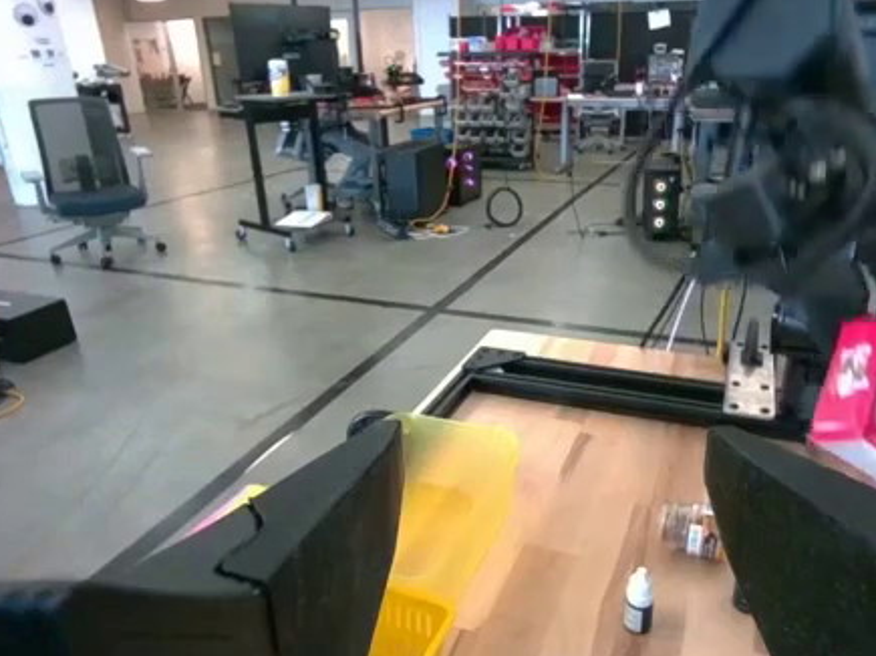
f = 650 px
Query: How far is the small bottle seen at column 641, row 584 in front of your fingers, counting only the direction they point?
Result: 25.5 cm in the pointing direction.
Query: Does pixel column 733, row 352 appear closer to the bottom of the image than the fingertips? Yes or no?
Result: No.
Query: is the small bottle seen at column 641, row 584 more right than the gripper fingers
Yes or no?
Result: yes
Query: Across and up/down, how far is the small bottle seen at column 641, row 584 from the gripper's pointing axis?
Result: Move 8.5 cm to the right and 24.9 cm down.
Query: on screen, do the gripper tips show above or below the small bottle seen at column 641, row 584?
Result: The gripper tips appear above the small bottle seen at column 641, row 584 in the photo.
